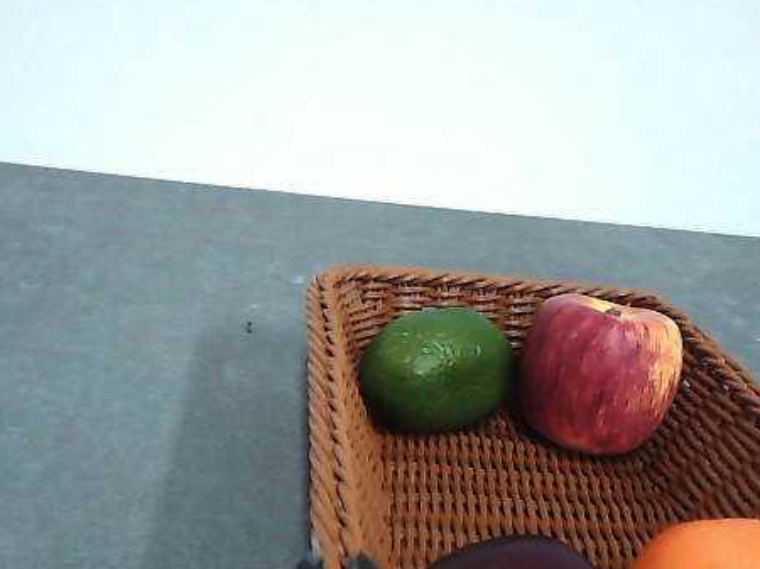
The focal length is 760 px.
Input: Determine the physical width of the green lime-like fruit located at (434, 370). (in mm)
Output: 71
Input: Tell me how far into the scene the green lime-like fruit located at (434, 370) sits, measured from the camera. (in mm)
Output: 336
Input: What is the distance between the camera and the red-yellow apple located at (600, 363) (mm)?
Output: 330
